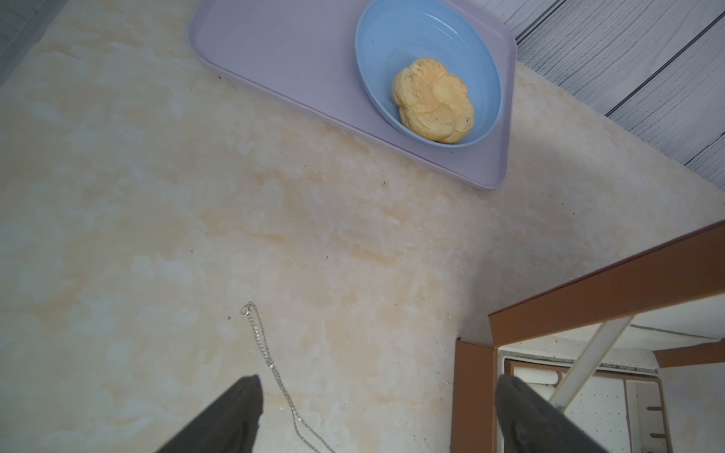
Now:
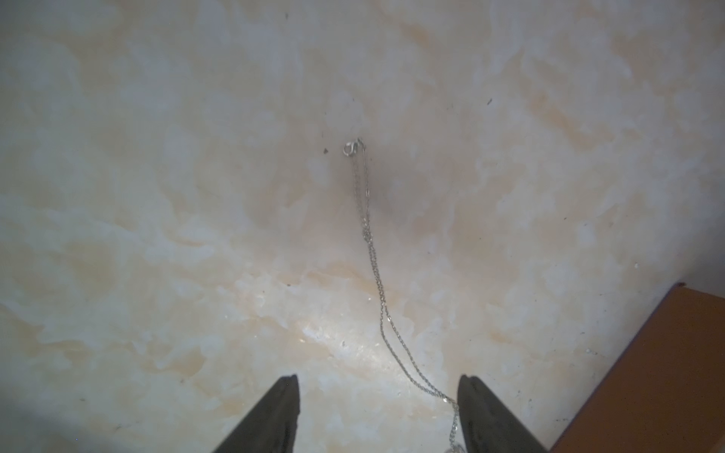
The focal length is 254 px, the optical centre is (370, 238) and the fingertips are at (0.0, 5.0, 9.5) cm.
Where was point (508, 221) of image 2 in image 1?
[361, 318]
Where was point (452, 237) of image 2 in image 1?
[328, 342]
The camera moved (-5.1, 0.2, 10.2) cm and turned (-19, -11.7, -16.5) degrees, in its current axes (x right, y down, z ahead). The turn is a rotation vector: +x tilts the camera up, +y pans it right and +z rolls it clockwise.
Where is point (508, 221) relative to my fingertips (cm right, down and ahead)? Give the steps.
Match in image 1: (361, 318)
Lens distortion: small
With the camera's turn undone = (361, 318) rotated by (19, 11.7, 16.5) degrees = (403, 234)
Parallax in x = 403 - 508 = -105 px
Pixels from centre = 403 - 370 = 33 px
Depth = (focal length × move right - pixels from centre × move ahead) / parallax = (254 × (-5.1) - 33 × 10.2) / (-105) = (-1295.4 - 336.6) / (-105) = -1632 / (-105) = 15.5 cm
Right of the camera = (x - centre x) × depth / focal length = (508 - 370) × 15.5 / 254 = 8.4 cm
Down from the camera = (y - centre y) × depth / focal length = (221 - 238) × 15.5 / 254 = -1.0 cm
Offset = (right, down, depth) - fingertips = (8.4, -1.0, 15.5) - (0.0, 5.0, 9.5) = (8.4, -6.0, 6.0) cm
Between the fingers? no
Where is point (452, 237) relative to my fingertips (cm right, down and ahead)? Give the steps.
Match in image 1: (328, 342)
Lens distortion: small
With the camera's turn undone = (328, 342) rotated by (19, 11.7, 16.5) degrees = (367, 245)
Parallax in x = 367 - 452 = -85 px
Pixels from centre = 367 - 370 = -3 px
Depth = (focal length × move right - pixels from centre × move ahead) / parallax = (254 × (-5.1) - (-3) × 10.2) / (-85) = (-1295.4 - (-30.6)) / (-85) = -1264.8 / (-85) = 14.9 cm
Right of the camera = (x - centre x) × depth / focal length = (452 - 370) × 14.9 / 254 = 4.8 cm
Down from the camera = (y - centre y) × depth / focal length = (237 - 238) × 14.9 / 254 = -0.1 cm
Offset = (right, down, depth) - fingertips = (4.8, -0.1, 14.9) - (0.0, 5.0, 9.5) = (4.8, -5.1, 5.4) cm
Between the fingers? no
